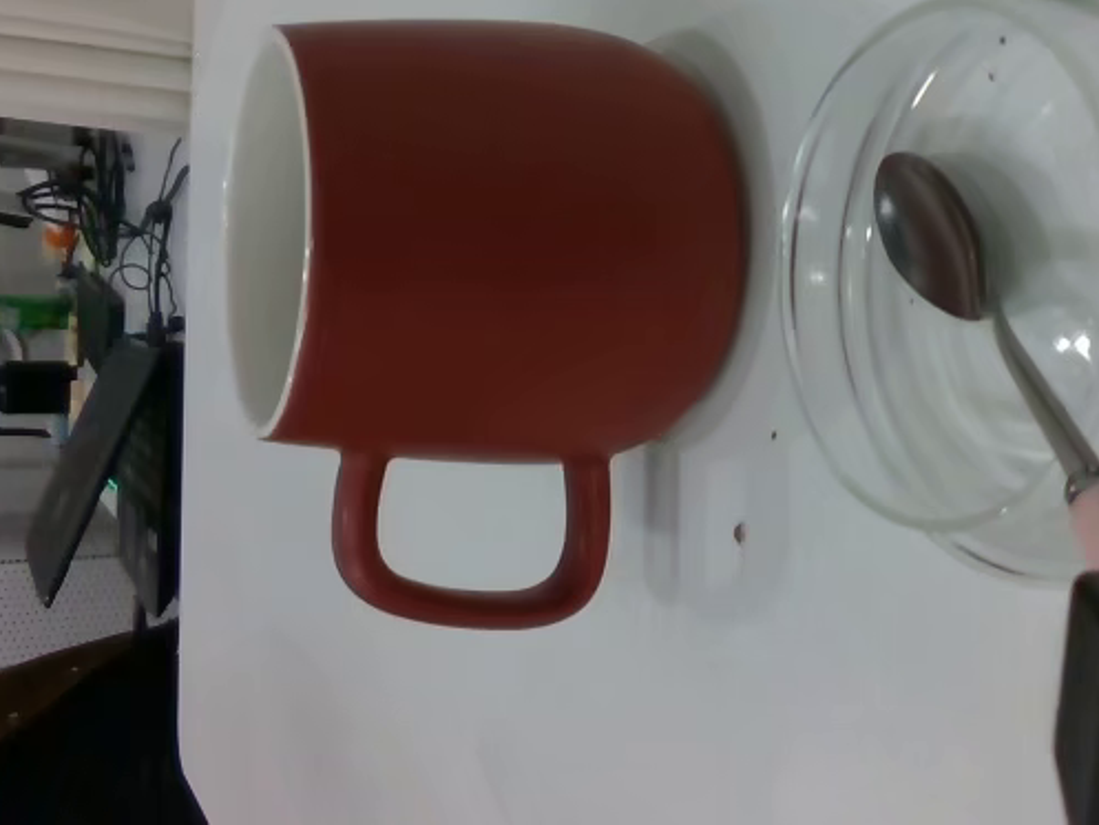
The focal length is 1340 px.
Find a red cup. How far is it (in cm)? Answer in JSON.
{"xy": [487, 226], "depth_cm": 24.0}
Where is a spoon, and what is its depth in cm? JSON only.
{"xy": [929, 233], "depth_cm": 20.9}
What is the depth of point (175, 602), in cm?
128.8
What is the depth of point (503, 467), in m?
0.390
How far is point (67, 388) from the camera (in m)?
2.219
